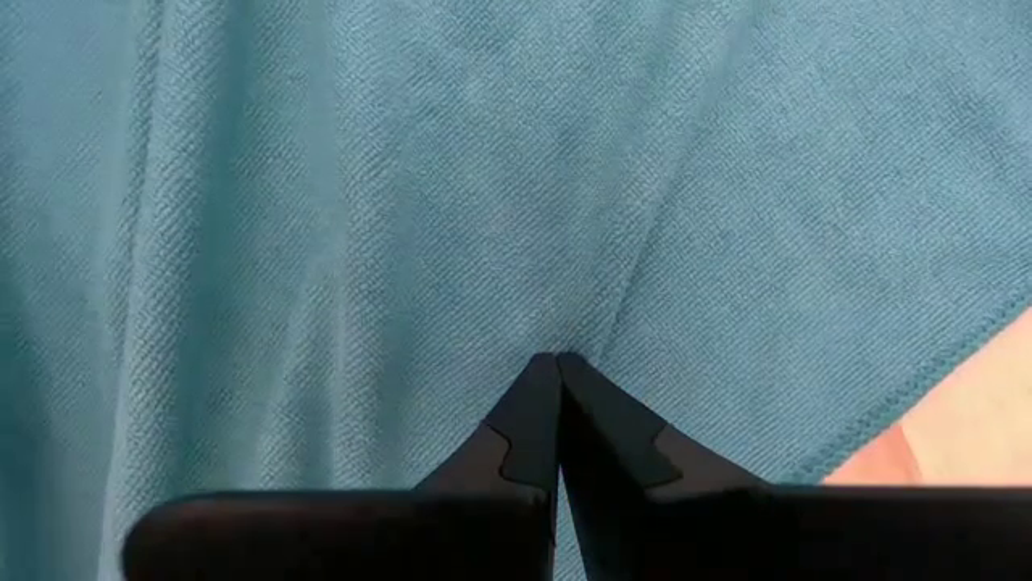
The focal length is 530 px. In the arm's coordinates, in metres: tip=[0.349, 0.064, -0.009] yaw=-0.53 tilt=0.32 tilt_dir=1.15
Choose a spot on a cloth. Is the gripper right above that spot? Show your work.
Cloth: at (563, 341)
Where the gripper would land: (565, 382)
Gap right in the image ≈ -0.001 m
Gap up in the image ≈ 0.008 m
Image right, in the arm's axes = (cos(yaw), sin(yaw)) = (cos(-0.53), sin(-0.53)) = (0.863, -0.506)
Image up, in the arm's axes = (-sin(yaw), cos(yaw)) = (0.506, 0.863)
Move = gap right × image right + gap up × image up = -0.001 × (0.863, -0.506) + 0.008 × (0.506, 0.863) = (0.003, 0.007) m
Target = tip + move = (0.349, 0.064) + (0.003, 0.007) = (0.352, 0.071) m
Length of the move = √(0.003² + 0.007²) = 0.008 m
Lined up (within 0.02 m)? 0.008 < 0.02, so yes
